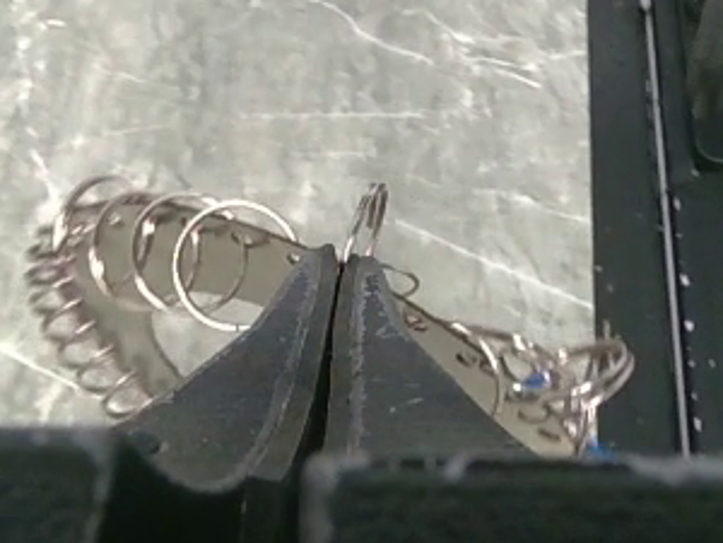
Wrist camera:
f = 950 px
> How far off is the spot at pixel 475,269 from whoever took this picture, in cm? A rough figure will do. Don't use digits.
forty-one centimetres
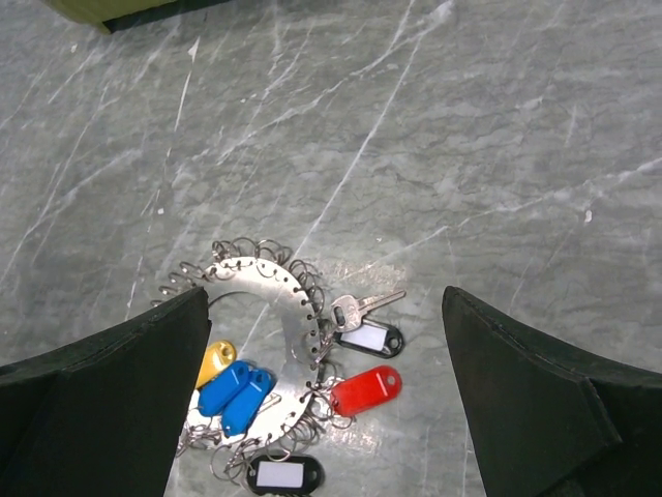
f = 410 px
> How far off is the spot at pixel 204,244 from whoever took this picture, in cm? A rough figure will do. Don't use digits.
thirty-four centimetres
